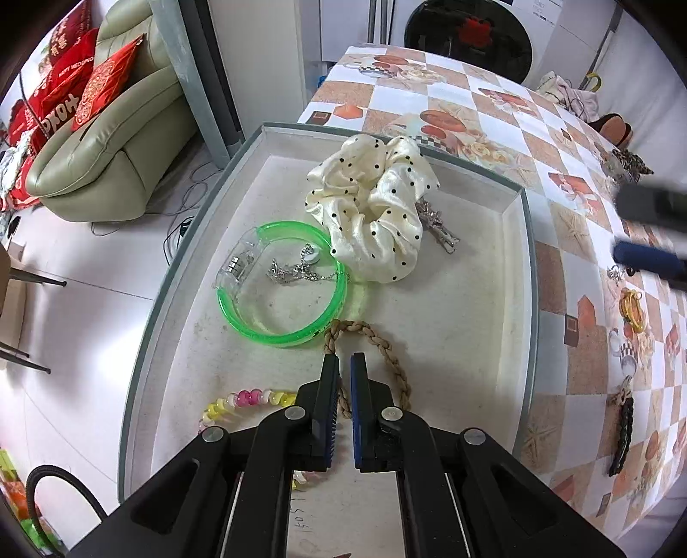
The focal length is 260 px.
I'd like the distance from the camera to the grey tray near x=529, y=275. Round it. about 14 centimetres
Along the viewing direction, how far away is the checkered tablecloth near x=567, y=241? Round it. about 19 centimetres
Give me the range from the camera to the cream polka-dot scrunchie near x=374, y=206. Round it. about 15 centimetres
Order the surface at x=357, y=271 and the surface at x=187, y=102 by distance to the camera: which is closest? the surface at x=357, y=271
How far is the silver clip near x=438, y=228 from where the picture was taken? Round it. about 17 centimetres
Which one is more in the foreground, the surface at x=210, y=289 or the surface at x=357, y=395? the surface at x=357, y=395
